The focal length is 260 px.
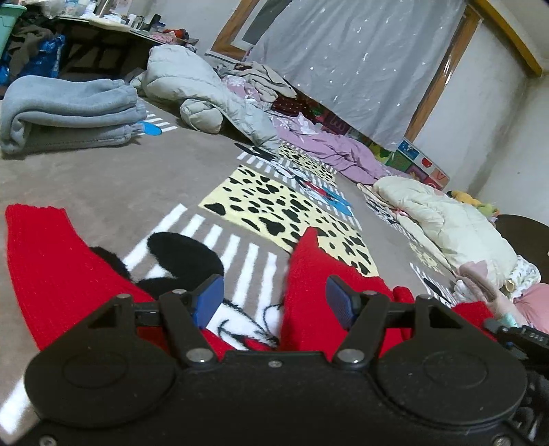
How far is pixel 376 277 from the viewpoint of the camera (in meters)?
0.371

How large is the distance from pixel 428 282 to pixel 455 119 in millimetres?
1611

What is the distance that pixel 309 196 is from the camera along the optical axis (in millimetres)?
586

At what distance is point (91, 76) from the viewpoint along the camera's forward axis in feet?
3.925

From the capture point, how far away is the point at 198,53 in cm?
144.9

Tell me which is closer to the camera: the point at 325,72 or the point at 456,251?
the point at 456,251

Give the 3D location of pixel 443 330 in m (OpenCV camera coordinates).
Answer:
(0.052, 0.034, 0.061)

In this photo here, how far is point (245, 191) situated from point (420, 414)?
0.409m

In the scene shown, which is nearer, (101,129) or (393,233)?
(101,129)

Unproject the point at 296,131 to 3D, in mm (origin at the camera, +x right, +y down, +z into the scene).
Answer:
(100, -433, 1189)

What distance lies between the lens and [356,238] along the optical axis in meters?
0.513

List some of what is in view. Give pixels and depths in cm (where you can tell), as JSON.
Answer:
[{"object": "low cluttered table", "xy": [113, 31], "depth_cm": 68.1}, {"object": "red knit garment", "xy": [47, 268]}, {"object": "cream puffer jacket", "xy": [446, 223], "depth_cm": 87.0}, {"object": "grey puffer jacket", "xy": [205, 100], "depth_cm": 58.2}, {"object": "folded grey-blue fleece", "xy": [69, 109], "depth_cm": 20.5}]

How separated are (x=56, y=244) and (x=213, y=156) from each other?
0.390m

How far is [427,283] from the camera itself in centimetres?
52.6

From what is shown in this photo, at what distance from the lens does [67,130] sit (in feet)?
0.716

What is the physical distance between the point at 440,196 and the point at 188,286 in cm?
121.7

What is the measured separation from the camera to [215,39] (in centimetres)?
140.8

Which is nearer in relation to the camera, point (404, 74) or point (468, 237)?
point (468, 237)
